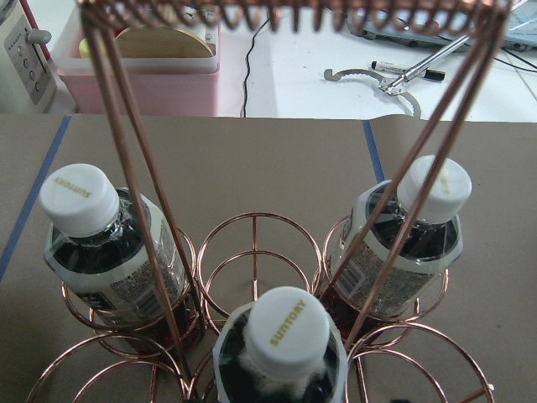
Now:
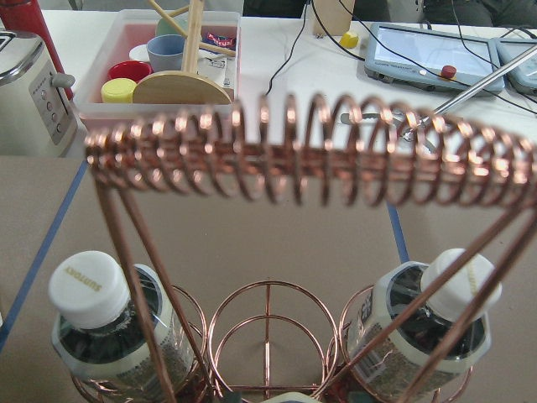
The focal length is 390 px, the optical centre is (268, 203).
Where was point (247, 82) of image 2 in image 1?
[228, 42]
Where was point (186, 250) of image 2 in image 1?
[173, 199]
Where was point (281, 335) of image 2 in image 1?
[268, 274]
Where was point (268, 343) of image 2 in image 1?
[256, 281]
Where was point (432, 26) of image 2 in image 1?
out of view
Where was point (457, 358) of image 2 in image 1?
[431, 259]
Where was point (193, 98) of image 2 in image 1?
[174, 51]
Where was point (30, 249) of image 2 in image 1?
[16, 202]
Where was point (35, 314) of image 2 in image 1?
[26, 262]
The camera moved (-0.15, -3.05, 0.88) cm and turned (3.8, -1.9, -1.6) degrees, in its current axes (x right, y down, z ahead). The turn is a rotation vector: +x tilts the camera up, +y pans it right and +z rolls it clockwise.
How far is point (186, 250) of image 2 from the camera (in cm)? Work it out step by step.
Match in image 1: (173, 199)
Lens distortion: small
Corrected for the turn = (173, 199) rotated by (-3.8, 1.9, 1.6) degrees = (186, 222)
Parallax in y = 222 − 250 = -28 px
Pixels from centre = 222 − 203 = 19 px
Depth = (focal length × move down − pixels from centre × move ahead) / parallax = (390 × (-3.05) − 19 × 0.88) / (-28) = (-1189.5 − 16.72) / (-28) = -1206.22 / (-28) = 43.1 cm
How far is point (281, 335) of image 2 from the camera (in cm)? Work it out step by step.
Match in image 1: (268, 274)
Lens distortion: small
Corrected for the turn = (268, 274) rotated by (-3.8, 1.9, 1.6) degrees = (279, 301)
Parallax in y = 301 − 335 = -34 px
Pixels from centre = 301 − 203 = 98 px
Depth = (focal length × move down − pixels from centre × move ahead) / parallax = (390 × (-3.05) − 98 × 0.88) / (-34) = (-1189.5 − 86.24) / (-34) = -1275.74 / (-34) = 37.5 cm
